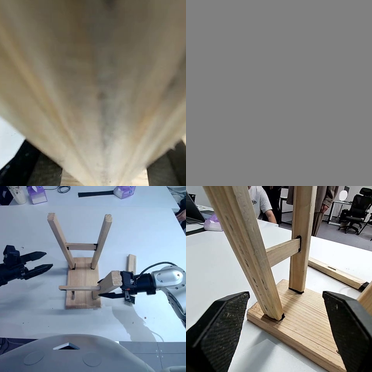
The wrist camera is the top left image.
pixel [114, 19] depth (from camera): 3.9 cm.
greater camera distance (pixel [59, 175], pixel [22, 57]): Pixel [59, 175].
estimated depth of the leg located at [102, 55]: 4.3 cm.
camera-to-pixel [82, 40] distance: 4.2 cm.
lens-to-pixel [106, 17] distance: 3.9 cm.
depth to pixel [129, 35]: 4.0 cm.
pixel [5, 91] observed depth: 5.6 cm.
